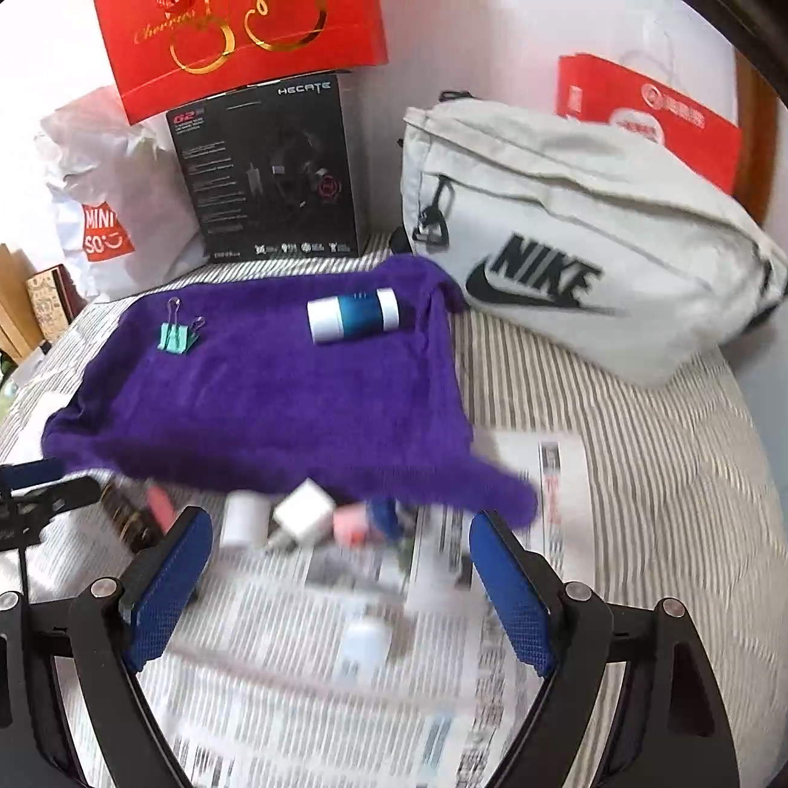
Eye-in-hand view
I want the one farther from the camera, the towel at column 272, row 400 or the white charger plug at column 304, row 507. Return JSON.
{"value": "towel"}
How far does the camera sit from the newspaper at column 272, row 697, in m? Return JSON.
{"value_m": 0.155}
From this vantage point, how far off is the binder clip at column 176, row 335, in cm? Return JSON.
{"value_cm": 34.4}
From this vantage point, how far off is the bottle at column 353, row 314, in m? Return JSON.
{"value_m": 0.303}
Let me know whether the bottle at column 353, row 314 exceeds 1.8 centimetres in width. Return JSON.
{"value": true}
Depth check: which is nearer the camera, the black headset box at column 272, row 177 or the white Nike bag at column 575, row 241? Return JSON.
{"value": "white Nike bag"}
